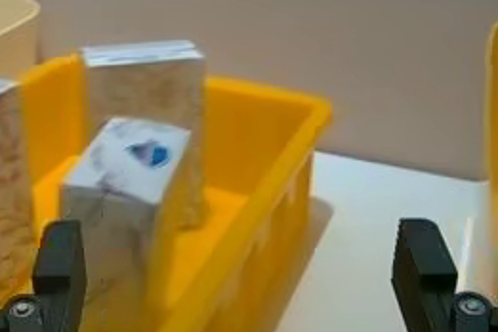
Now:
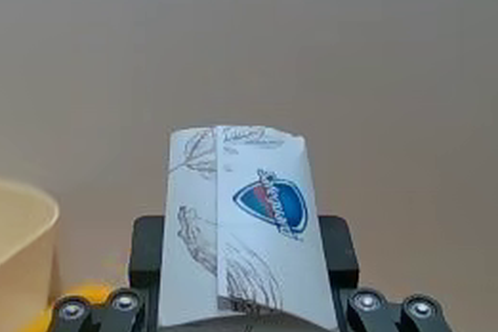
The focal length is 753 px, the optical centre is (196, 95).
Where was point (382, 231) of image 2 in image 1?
out of view
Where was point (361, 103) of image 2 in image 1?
out of view
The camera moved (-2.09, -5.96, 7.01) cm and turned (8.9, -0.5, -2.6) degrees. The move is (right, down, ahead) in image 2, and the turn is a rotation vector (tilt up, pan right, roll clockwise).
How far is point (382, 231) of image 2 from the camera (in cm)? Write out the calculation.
Match in image 1: out of view, so can't triangulate
Estimated depth ≈ 42.5 cm
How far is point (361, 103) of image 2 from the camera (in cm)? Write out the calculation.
Match in image 1: out of view, so can't triangulate
Estimated depth ≈ 41.4 cm
